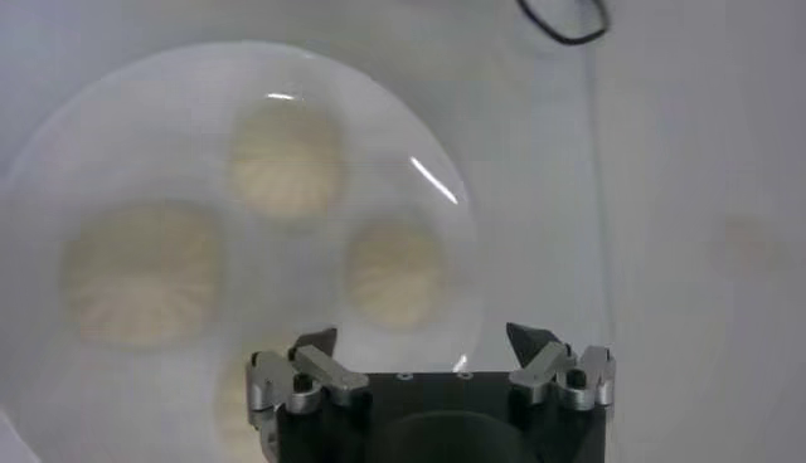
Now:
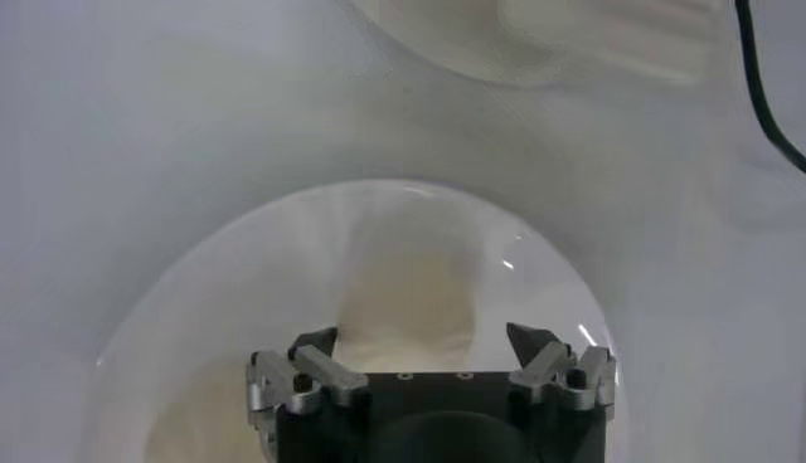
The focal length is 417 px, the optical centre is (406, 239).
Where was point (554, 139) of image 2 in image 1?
[383, 30]
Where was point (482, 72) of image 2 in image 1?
out of view
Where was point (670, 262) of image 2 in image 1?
[488, 124]
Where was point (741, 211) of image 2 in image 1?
[530, 88]
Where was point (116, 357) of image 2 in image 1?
[11, 202]
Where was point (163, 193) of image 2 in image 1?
[34, 61]
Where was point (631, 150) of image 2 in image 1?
[443, 41]
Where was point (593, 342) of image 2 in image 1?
[440, 174]
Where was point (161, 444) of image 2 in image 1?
[73, 287]
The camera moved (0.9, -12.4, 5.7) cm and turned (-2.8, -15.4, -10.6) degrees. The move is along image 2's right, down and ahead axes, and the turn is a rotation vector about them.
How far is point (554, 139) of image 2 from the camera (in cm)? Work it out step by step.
Same point in image 1: (383, 30)
Lens distortion: small
Corrected for the turn = (383, 30) rotated by (2.8, 15.4, 10.6) degrees = (541, 6)
Shift in y = 6 - 139 = -133 px
Pixels from centre = 6 - 239 = -233 px
Depth = (focal length * move down - pixels from centre * move ahead) / shift = (417 * (-12.4) - (-233) * 5.7) / (-133) = (-5170.8 - (-1328.1)) / (-133) = -3842.7 / (-133) = 28.9 cm
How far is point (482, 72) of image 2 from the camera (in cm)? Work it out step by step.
Same point in image 1: out of view, so can't triangulate
Depth: about 26.7 cm
